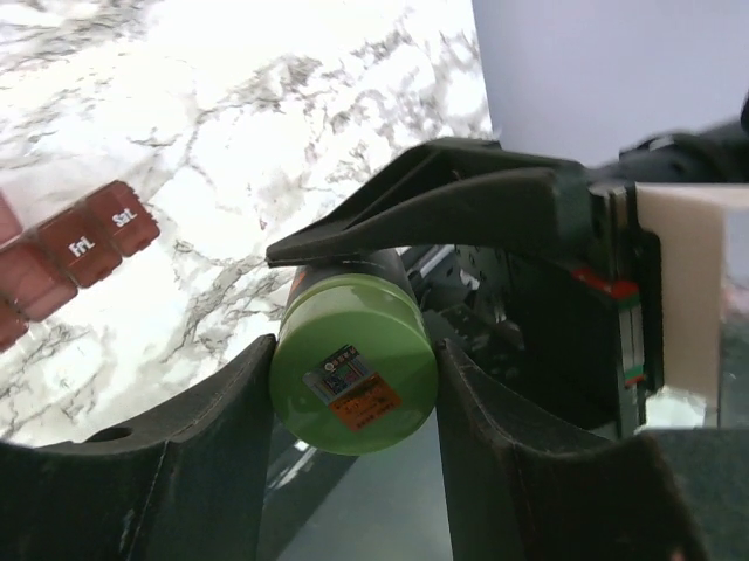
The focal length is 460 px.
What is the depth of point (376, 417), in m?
0.13
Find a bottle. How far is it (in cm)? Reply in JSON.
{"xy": [355, 362], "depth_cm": 12.8}
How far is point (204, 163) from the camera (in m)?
0.32
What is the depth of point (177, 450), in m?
0.07
